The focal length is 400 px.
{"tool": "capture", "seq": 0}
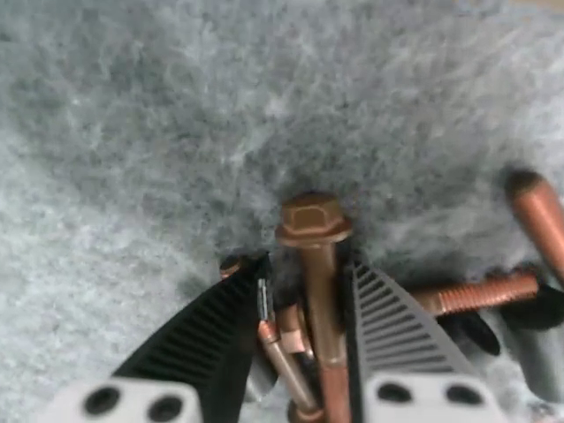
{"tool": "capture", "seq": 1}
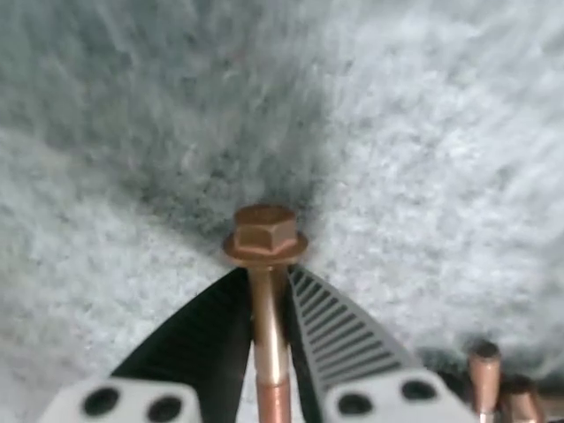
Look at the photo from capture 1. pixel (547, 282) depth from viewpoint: 3.9 in
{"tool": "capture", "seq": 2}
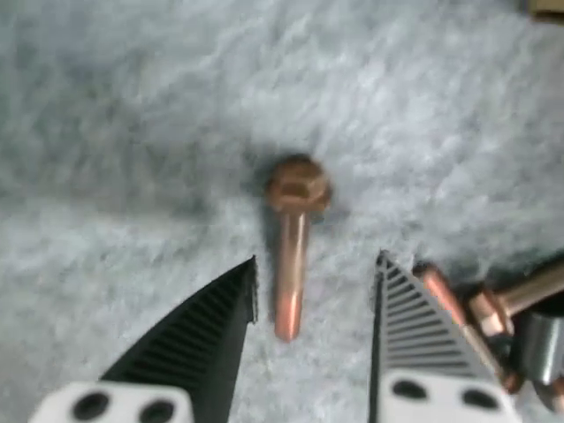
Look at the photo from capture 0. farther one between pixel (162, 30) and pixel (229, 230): pixel (229, 230)
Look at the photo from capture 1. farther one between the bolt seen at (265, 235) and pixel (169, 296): pixel (169, 296)
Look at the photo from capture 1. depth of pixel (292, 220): 3.8 in
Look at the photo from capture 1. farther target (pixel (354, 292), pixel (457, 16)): pixel (354, 292)
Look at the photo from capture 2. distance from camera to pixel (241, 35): 4.3 in
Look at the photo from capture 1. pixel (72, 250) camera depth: 4.5 in
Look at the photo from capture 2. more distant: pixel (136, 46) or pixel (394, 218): pixel (394, 218)
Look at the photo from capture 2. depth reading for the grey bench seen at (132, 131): 4.9 in
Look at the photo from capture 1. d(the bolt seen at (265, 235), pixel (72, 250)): 2.3 in
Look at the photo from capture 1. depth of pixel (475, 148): 3.1 in
